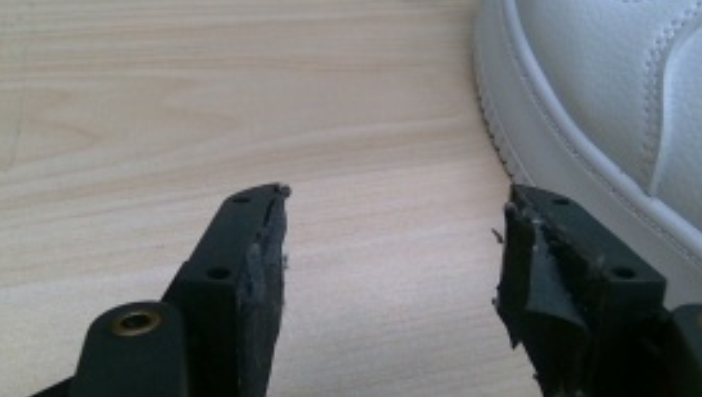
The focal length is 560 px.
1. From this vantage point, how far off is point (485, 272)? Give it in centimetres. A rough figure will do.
15 cm from the camera.
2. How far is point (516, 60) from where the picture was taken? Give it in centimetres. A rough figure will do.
17 cm, roughly.
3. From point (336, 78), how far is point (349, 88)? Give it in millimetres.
I'd say 7 mm.
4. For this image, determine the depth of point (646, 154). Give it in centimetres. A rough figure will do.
Close to 13 cm.
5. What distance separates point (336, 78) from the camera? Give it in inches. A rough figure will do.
8 in.
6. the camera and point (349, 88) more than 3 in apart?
yes
